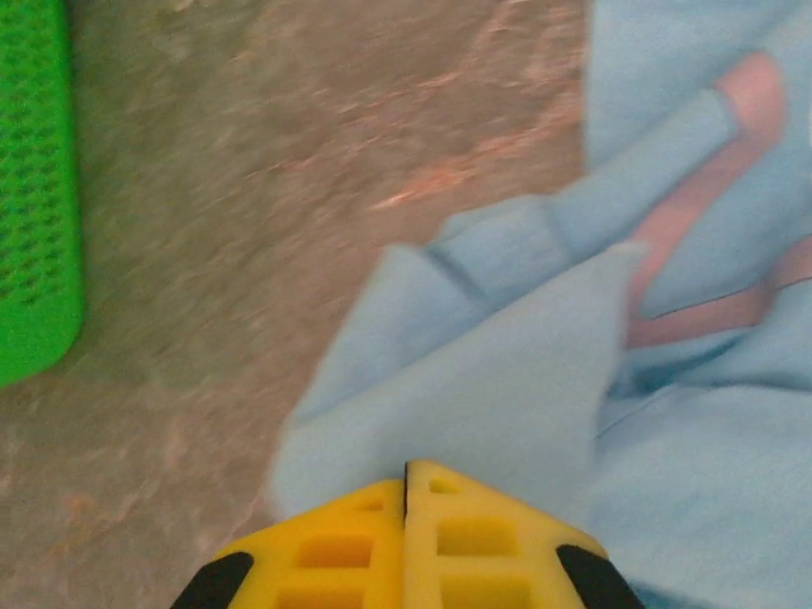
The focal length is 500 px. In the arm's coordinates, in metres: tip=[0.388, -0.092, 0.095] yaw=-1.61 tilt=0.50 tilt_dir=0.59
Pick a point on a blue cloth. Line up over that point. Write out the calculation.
Blue cloth: at (477, 358)
Where the gripper would land: (440, 447)
Error right in the image ~ 0.007 m
Error up in the image ~ 0.020 m
Image right, in the arm's axes = (cos(yaw), sin(yaw)) = (cos(-1.61), sin(-1.61)) = (-0.039, -0.999)
Image up, in the arm's axes = (-sin(yaw), cos(yaw)) = (0.999, -0.039)
Move = error right * image right + error up * image up = 0.007 * (-0.039, -0.999) + 0.020 * (0.999, -0.039) = (0.020, -0.008) m
Goal = tip + move = (0.388, -0.092) + (0.020, -0.008) = (0.408, -0.100) m
Length of the move = sqrt(0.020**2 + (-0.008)**2) = 0.022 m
Lined up before moving (within 0.02 m)? 0.022 >= 0.02, so no
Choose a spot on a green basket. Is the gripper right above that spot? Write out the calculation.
Green basket: at (41, 269)
Where the gripper would land: (440, 447)
Error right in the image ~ -0.189 m
Error up in the image ~ 0.047 m
Image right, in the arm's axes = (cos(yaw), sin(yaw)) = (cos(-1.61), sin(-1.61)) = (-0.039, -0.999)
Image up, in the arm's axes = (-sin(yaw), cos(yaw)) = (0.999, -0.039)
Move = error right * image right + error up * image up = -0.189 * (-0.039, -0.999) + 0.047 * (0.999, -0.039) = (0.054, 0.187) m
Goal = tip + move = (0.388, -0.092) + (0.054, 0.187) = (0.442, 0.095) m
Length of the move = sqrt(0.054**2 + 0.187**2) = 0.195 m
Lined up (within 0.02 m)? 0.195 >= 0.02, so no
